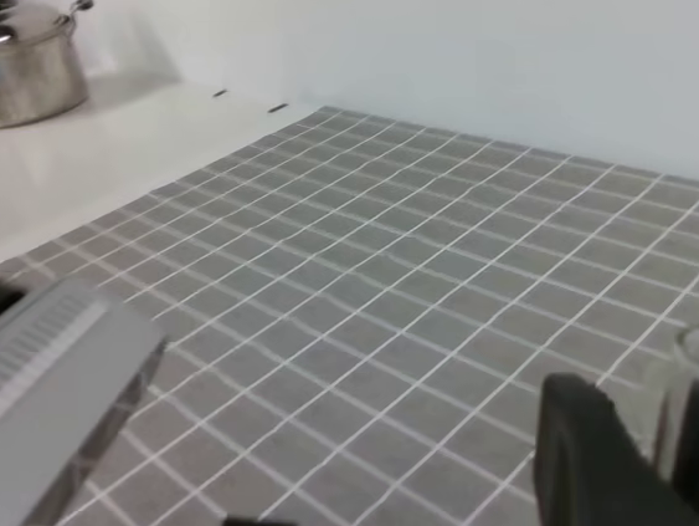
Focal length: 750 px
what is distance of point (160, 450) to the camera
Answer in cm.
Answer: Estimated at 49.1 centimeters.
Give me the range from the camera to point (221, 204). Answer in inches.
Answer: Close to 31.8 inches.
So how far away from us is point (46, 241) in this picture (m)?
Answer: 0.788 meters or so.
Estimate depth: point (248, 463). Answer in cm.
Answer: It's about 47.3 centimeters away.
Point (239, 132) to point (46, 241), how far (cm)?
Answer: 32.0 centimeters
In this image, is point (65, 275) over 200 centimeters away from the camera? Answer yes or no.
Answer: No
